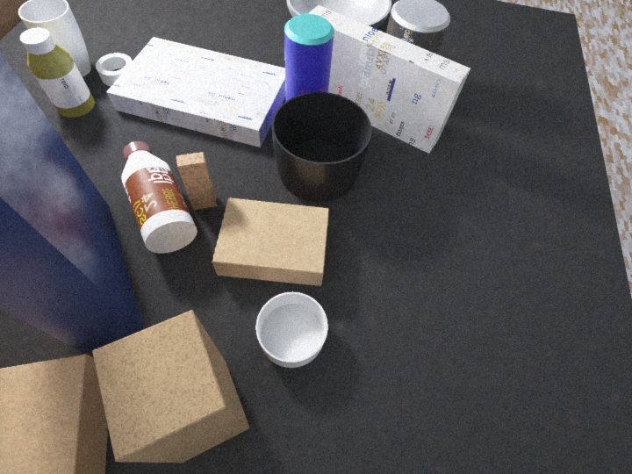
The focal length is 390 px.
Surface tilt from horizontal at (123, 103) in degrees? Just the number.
90
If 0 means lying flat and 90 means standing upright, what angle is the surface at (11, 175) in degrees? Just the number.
90
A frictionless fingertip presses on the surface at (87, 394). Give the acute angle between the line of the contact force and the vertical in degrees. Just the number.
90
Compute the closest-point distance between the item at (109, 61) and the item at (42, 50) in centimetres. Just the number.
2.7
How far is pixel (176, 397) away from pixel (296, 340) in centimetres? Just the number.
17.1
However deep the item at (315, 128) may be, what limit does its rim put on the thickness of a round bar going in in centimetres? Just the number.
10.4
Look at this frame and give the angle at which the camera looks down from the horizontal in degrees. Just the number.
60
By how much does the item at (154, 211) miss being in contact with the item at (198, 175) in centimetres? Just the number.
0.6
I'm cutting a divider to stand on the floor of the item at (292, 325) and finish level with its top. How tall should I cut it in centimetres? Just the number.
2.5
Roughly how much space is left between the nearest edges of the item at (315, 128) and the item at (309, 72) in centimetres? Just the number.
0.5
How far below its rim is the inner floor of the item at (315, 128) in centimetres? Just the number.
7.0
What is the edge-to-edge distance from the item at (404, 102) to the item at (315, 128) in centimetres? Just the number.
5.3
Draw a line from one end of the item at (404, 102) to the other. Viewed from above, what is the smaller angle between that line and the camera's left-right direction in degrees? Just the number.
33
